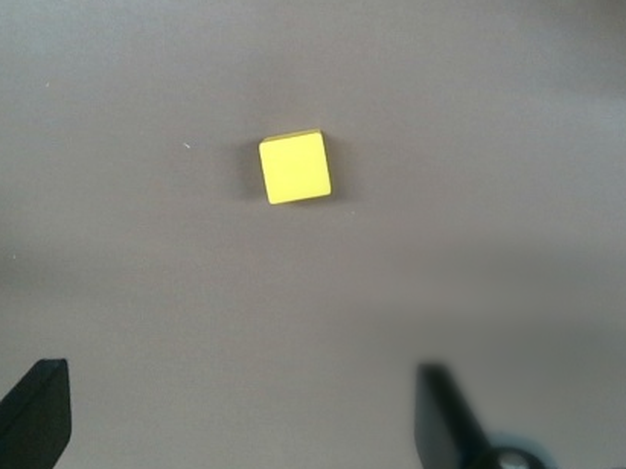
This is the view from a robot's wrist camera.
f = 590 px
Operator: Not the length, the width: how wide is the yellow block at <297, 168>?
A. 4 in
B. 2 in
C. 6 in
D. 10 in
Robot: B.
